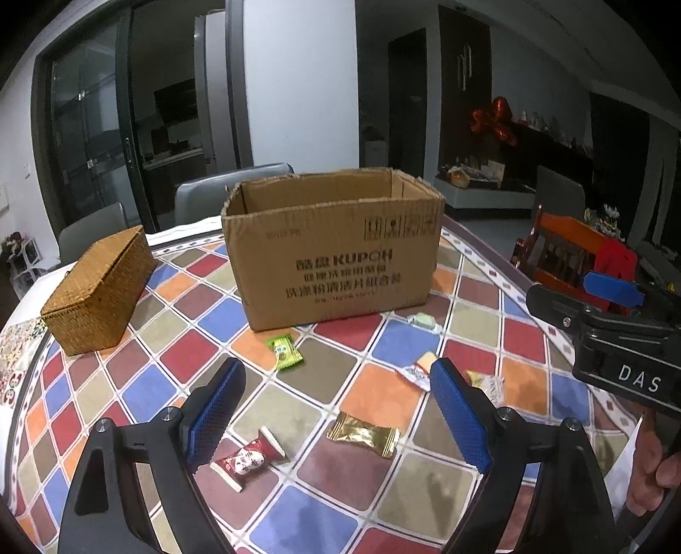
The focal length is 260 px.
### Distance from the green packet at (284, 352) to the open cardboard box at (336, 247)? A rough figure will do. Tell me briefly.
That's roughly 12 centimeters.

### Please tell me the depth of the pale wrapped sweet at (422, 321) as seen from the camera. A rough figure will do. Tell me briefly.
I'd say 31 centimeters.

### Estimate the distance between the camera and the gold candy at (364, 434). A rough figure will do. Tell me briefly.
Close to 20 centimeters.

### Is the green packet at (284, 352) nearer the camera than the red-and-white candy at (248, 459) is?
No

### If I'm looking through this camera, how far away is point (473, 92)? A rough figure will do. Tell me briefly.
Point (473, 92) sits about 174 centimeters away.

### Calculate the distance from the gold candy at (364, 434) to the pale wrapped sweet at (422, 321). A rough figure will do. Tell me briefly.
That's roughly 16 centimeters.

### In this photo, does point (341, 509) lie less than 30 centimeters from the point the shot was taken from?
Yes

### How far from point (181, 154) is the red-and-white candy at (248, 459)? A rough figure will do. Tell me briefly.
Just about 348 centimeters.

